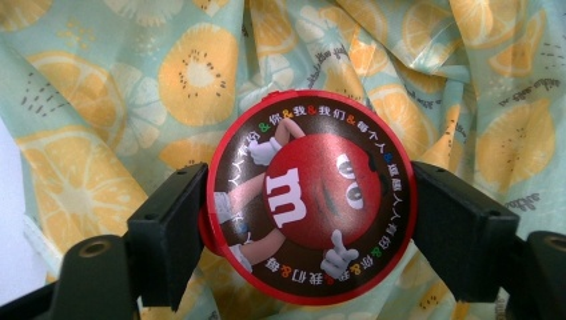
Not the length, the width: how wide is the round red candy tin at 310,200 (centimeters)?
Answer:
About 6.2 cm.
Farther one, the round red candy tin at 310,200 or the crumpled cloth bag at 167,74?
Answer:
It's the crumpled cloth bag.
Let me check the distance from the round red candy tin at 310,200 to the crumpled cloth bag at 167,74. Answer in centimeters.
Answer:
Close to 10.0 cm.
